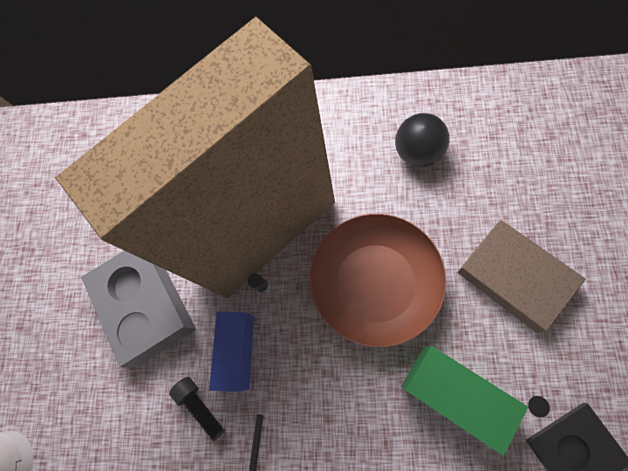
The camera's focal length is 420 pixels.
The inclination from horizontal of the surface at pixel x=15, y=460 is 90 degrees.
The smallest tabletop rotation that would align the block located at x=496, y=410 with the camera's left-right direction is 33 degrees.
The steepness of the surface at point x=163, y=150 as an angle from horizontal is 0 degrees.
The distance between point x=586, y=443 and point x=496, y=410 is 4 inches.
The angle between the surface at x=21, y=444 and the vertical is 0 degrees.
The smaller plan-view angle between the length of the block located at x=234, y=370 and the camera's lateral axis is 88 degrees.
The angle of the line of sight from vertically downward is 18 degrees.
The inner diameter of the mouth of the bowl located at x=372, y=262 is 5 inches.
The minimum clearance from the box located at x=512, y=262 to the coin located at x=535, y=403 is 2 inches.
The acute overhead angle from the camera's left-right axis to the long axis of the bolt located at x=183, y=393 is 46 degrees.
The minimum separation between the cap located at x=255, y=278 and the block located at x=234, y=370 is 1 inch.
